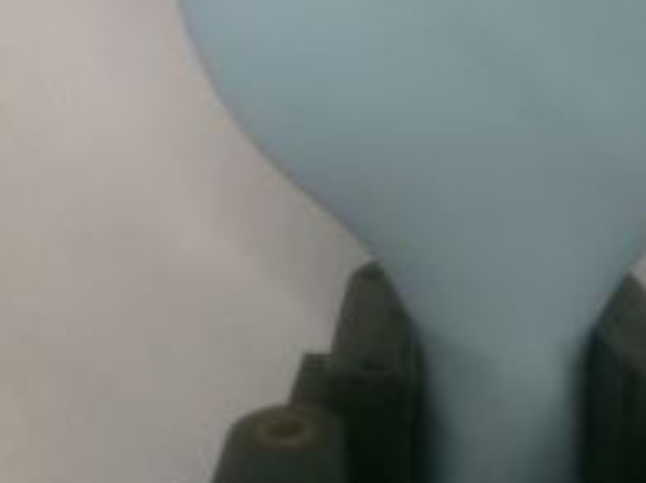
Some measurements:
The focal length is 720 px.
Along the camera's viewing axis, the surface at 548,306 is 7.7 cm out.
Seen from the camera, the surface at 74,408 lies at a depth of 15.6 cm.
Seen from the camera, the surface at 4,28 lies at a depth of 16.7 cm.
The distance from the camera to the surface at 263,342 is 15.0 cm.
The camera sees the surface at 362,292 at a depth of 9.2 cm.
In this image, the depth of the surface at 385,41 is roughly 6.9 cm.
The surface at 187,309 has a depth from the camera of 15.4 cm.
